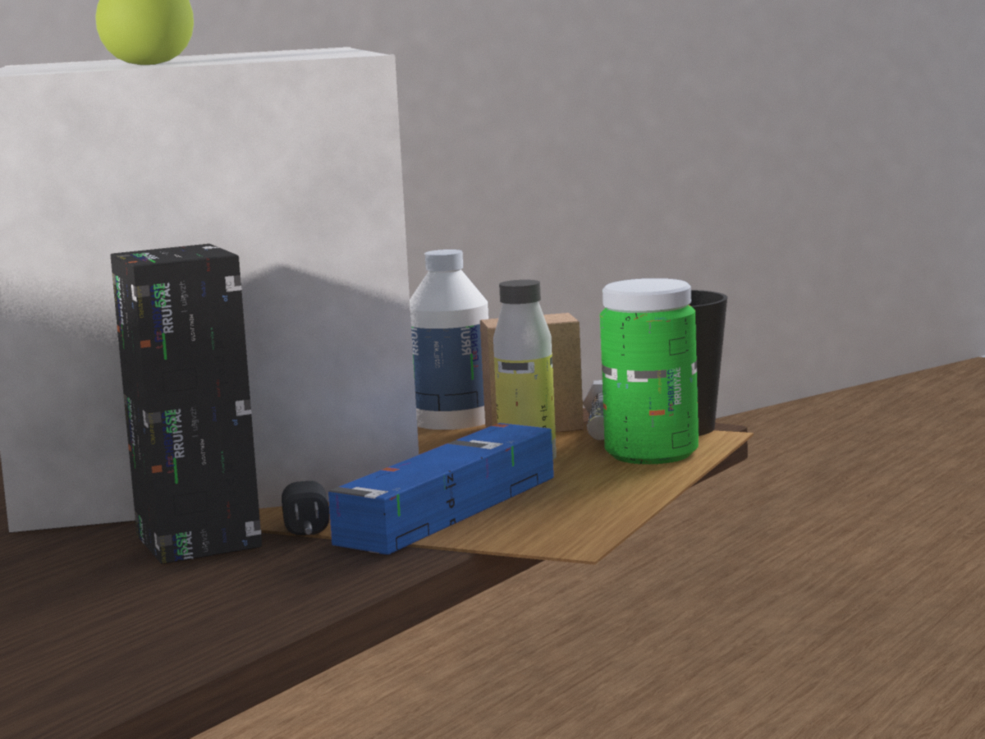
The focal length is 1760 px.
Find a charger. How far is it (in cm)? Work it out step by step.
Pixel: (304, 507)
Edges: (282, 510), (328, 505)
Size in pixels = √((328 - 282)² + (510 - 505)²) = 46 px
True size ≈ 3.0 cm
Depth = focal length × true size / size in pixels = 1760 × 3.0 / 46 = 114.8 cm
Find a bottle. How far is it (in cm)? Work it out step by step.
Pixel: (524, 359)
Edges: (519, 280), (526, 426)
Size in pixels = √((526 - 519)² + (426 - 280)²) = 146 px
True size ≈ 10.7 cm
Depth = focal length × true size / size in pixels = 1760 × 10.7 / 146 = 129.0 cm
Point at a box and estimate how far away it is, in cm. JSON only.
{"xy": [439, 488], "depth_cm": 113.5}
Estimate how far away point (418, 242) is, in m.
4.444
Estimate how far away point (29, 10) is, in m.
3.782
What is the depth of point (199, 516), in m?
1.104
